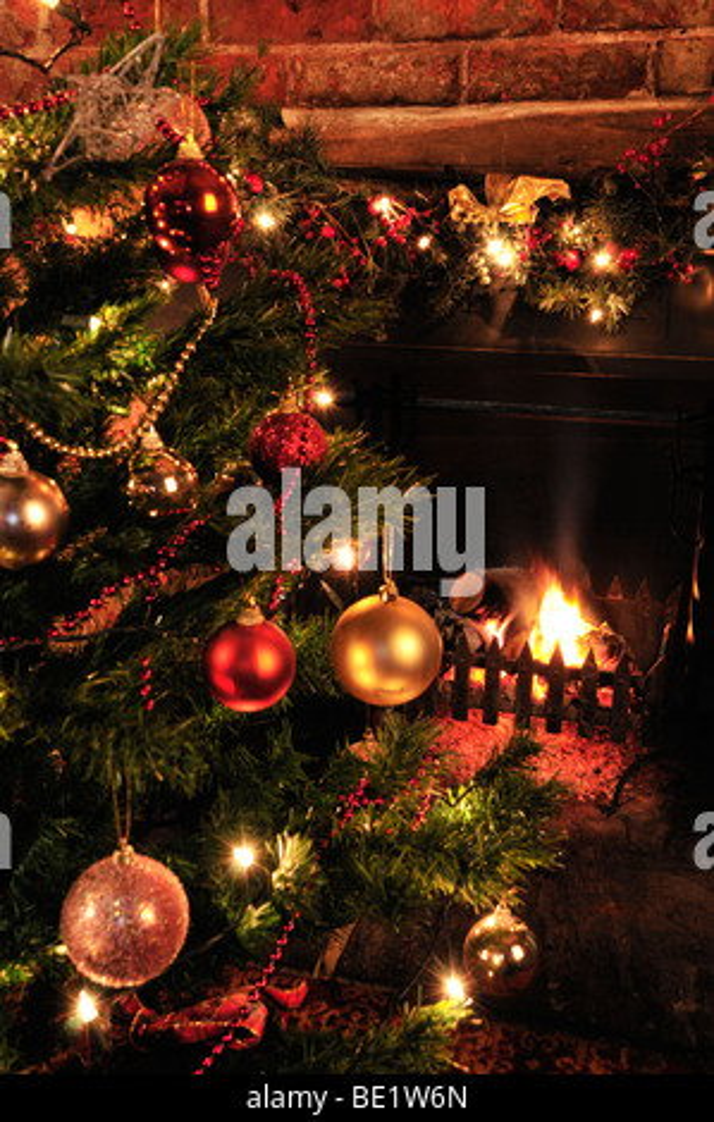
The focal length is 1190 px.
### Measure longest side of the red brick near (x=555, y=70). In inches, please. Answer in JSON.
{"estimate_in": 7.9}

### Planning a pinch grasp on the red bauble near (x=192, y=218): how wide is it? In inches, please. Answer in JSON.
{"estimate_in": 2.7}

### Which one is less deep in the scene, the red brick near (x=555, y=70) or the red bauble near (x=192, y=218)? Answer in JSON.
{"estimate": "red bauble"}

